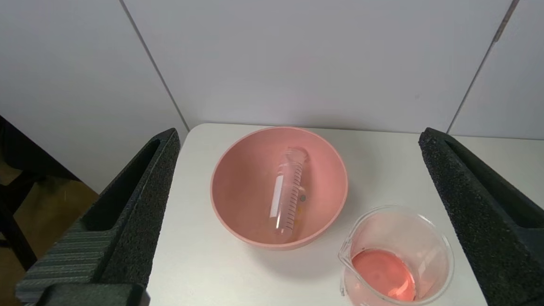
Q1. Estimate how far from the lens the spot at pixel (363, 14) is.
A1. 12.0 inches.

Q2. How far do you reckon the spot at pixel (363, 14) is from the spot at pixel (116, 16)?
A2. 11.2 inches.

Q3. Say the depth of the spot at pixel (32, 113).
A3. 22.7 inches.

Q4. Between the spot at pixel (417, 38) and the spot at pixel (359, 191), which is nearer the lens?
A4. The spot at pixel (417, 38).

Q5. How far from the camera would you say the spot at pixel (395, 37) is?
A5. 12.7 inches.

